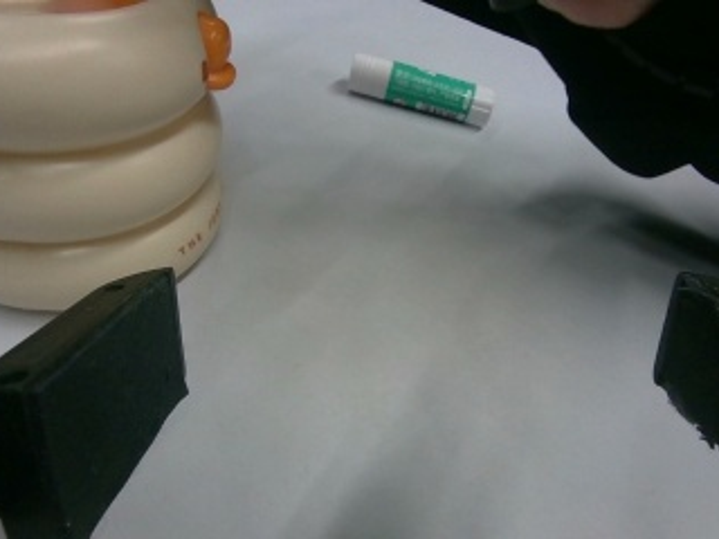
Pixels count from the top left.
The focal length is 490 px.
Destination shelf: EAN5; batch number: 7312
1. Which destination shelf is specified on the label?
EAN5
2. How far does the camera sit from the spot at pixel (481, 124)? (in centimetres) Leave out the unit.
32.9
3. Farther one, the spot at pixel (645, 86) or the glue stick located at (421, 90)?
glue stick located at (421, 90)
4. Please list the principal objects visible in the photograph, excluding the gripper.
Glue stick, cream ringed object
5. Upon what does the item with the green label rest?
A pale white surface
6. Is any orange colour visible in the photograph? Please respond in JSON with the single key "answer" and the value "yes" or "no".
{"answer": "yes"}
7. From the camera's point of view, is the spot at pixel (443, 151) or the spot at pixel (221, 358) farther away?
spot at pixel (443, 151)
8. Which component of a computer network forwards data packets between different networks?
A router
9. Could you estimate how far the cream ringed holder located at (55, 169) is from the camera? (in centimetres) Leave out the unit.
13.1
